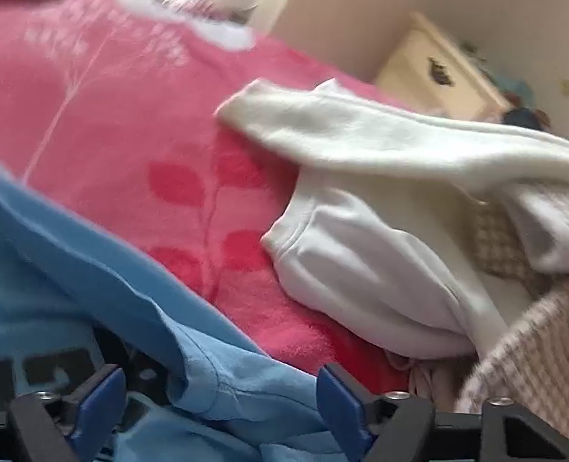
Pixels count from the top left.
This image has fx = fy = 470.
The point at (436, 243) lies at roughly three hundred fifty millimetres from the camera.
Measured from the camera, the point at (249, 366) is two hundred nineteen millimetres away.
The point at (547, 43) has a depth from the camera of one thousand three hundred eighty-eight millimetres.
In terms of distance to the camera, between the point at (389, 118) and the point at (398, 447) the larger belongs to the point at (389, 118).
